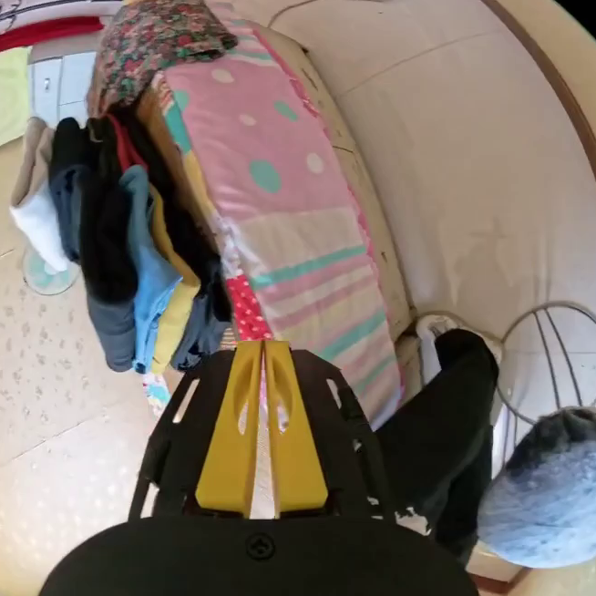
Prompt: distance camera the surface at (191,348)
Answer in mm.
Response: 538 mm

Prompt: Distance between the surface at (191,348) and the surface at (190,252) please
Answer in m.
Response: 0.220 m

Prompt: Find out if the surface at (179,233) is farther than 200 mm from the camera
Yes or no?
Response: yes

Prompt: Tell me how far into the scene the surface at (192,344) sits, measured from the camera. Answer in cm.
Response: 53.3 cm

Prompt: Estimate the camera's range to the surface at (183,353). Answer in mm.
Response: 534 mm

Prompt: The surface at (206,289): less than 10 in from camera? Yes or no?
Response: no

